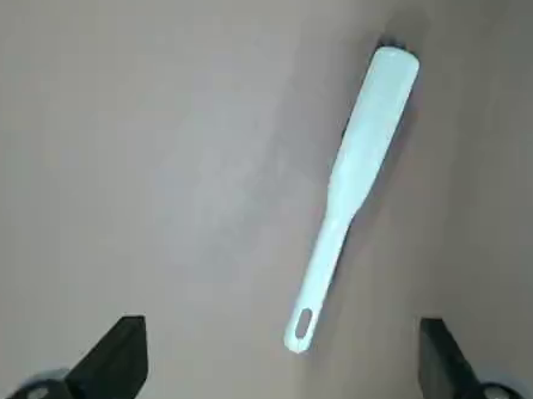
The gap from the gripper tips to the handle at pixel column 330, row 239 is around 26 cm.
